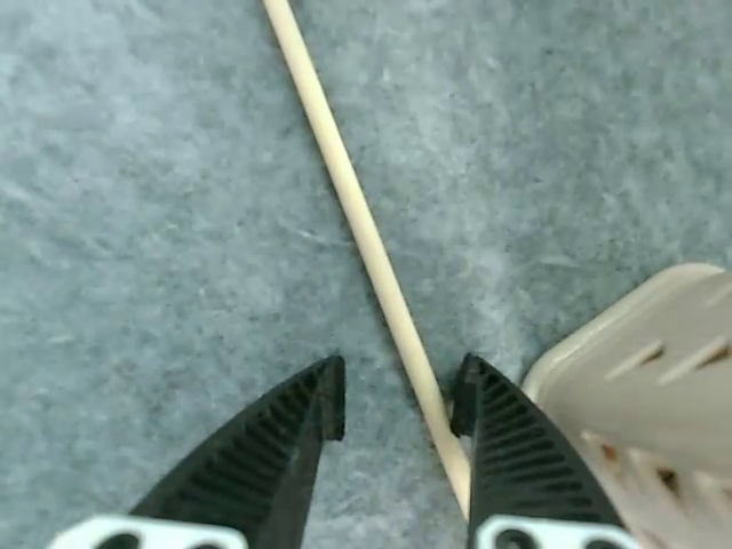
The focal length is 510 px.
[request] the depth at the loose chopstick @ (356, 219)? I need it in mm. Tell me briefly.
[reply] It's about 124 mm away.
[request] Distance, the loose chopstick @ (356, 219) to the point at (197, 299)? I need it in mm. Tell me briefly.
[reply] I get 41 mm.
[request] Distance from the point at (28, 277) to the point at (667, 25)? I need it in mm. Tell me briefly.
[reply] Somewhere around 177 mm.
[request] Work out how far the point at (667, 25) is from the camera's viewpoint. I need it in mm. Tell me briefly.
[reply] Its depth is about 145 mm.
